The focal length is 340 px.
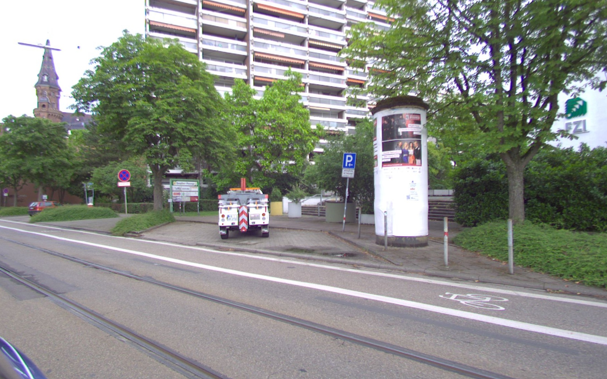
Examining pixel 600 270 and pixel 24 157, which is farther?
pixel 24 157

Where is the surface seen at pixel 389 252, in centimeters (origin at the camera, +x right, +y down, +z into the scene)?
(223, 159, 894)

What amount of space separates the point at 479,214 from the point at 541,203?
6.34 ft

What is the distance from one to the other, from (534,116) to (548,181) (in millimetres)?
3815

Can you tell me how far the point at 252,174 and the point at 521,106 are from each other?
84.4ft

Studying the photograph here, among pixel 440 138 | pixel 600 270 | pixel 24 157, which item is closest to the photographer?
pixel 600 270

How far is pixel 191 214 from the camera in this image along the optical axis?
1146 inches

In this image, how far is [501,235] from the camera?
8697mm

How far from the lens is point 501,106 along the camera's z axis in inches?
327

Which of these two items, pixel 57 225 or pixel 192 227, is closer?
pixel 192 227

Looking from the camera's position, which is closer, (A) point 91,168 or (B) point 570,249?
(B) point 570,249

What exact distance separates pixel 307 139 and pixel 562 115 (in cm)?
2245

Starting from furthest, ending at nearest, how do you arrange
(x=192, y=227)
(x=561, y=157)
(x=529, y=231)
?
(x=192, y=227)
(x=561, y=157)
(x=529, y=231)

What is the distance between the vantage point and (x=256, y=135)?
34.6m

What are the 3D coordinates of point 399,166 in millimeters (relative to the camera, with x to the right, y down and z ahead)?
(2662, -629, 9644)

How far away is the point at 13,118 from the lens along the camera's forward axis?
3457cm

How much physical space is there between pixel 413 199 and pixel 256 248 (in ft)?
15.7

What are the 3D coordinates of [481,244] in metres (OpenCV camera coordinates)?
(4.60, 1.37, 8.95)

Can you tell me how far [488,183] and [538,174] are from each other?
1.60m

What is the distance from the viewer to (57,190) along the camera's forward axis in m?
56.3

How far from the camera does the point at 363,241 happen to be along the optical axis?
1108 centimetres

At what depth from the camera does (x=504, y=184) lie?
1256 centimetres

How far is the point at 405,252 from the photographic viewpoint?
886 centimetres
